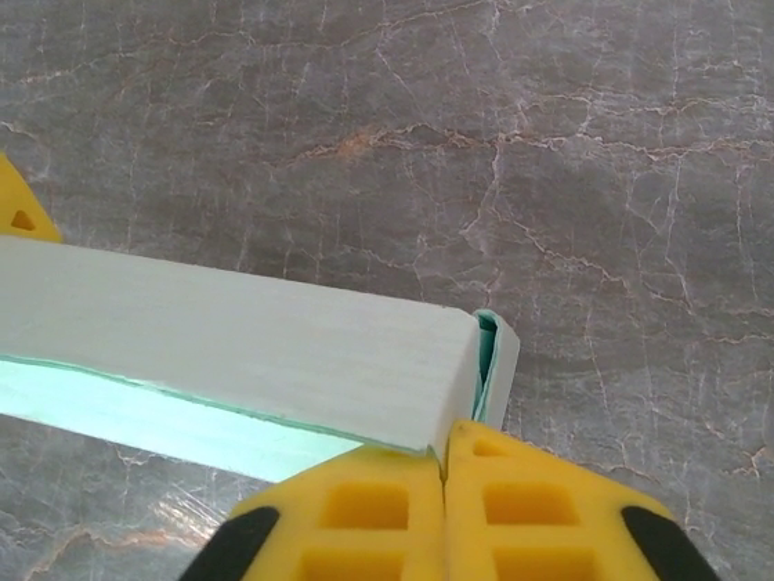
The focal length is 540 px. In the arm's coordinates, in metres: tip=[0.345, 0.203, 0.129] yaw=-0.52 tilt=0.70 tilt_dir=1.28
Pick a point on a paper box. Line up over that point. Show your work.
Paper box: at (235, 332)
Spot straight below the gripper: (504, 405)
Error right in the picture: about -0.039 m
Error up in the picture: about 0.020 m
Picture right, in the arm's axes = (cos(yaw), sin(yaw)) = (cos(-0.52), sin(-0.52)) = (0.868, -0.497)
Picture up, in the arm's axes = (-sin(yaw), cos(yaw)) = (0.497, 0.868)
Move = error right * picture right + error up * picture up = -0.039 * (0.868, -0.497) + 0.020 * (0.497, 0.868) = (-0.024, 0.037) m
Goal = tip + move = (0.345, 0.203) + (-0.024, 0.037) = (0.321, 0.240) m
Length of the move = sqrt((-0.024)^2 + 0.037^2) = 0.044 m
Lined up before the move (within 0.02 m)? 0.044 >= 0.02, so no
